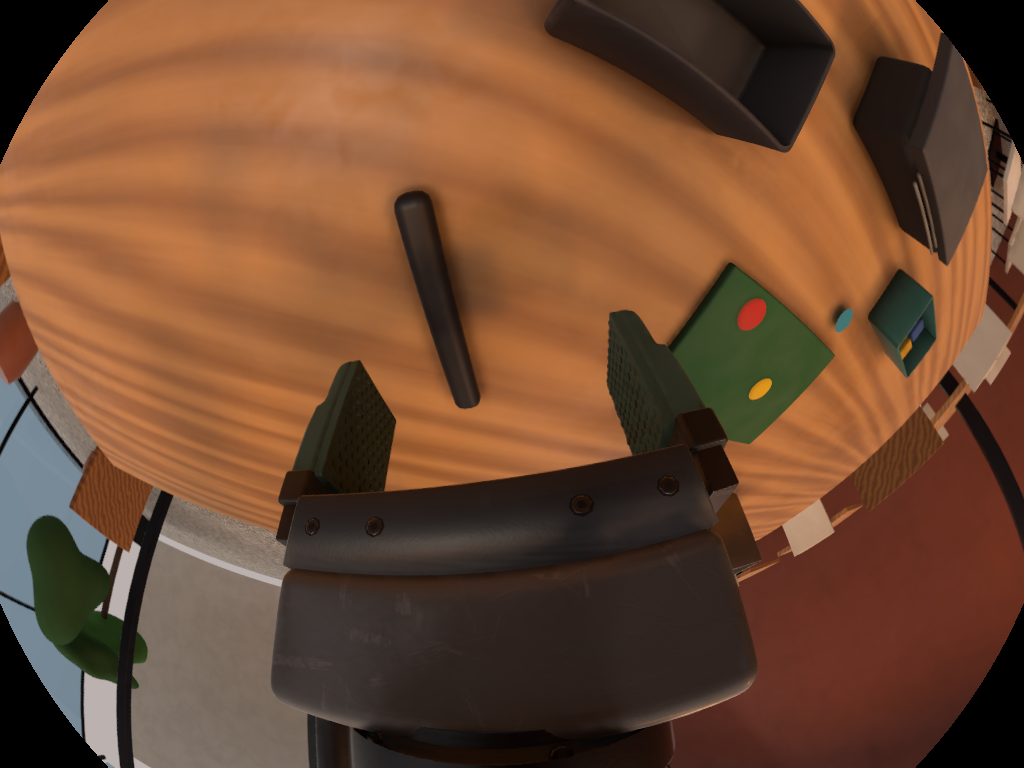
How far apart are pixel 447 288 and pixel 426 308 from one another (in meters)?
0.015

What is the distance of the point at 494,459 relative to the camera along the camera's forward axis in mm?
285

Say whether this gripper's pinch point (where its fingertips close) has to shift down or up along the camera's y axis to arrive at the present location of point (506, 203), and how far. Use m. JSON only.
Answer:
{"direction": "up", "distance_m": 0.079}

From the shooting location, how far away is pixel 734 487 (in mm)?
63

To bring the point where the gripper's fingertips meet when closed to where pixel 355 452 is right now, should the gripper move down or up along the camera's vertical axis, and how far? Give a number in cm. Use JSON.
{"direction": "down", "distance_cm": 2.8}

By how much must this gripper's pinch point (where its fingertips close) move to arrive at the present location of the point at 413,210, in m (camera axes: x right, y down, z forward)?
(-0.033, -0.069, -0.005)

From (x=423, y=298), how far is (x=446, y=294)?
0.46 inches

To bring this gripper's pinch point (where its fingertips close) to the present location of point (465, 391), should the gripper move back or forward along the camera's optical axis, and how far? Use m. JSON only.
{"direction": "forward", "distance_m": 0.074}

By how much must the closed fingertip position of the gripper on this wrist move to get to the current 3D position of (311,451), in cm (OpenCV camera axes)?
(-5.3, 2.5, -4.2)

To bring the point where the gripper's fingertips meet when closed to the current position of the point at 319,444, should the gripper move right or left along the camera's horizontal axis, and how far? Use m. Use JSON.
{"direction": "left", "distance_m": 0.050}

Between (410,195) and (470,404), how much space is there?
13.1cm

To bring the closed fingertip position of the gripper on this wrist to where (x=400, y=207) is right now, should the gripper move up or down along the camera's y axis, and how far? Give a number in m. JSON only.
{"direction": "up", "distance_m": 0.071}

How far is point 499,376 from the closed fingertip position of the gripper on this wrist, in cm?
8.6

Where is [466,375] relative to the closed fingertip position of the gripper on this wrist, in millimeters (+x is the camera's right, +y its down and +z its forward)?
(-18, 0, 66)

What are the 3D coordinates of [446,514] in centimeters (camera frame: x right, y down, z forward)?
(-1.3, 2.6, 6.3)

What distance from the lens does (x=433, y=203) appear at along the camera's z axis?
137 mm

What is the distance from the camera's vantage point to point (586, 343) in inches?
8.00

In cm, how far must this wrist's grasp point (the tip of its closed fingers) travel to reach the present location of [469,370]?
6.8

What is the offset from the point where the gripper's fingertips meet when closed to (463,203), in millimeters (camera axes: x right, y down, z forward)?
(-13, -79, 8)

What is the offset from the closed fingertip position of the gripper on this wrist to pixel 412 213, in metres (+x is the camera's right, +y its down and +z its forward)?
(-0.034, -0.068, -0.004)
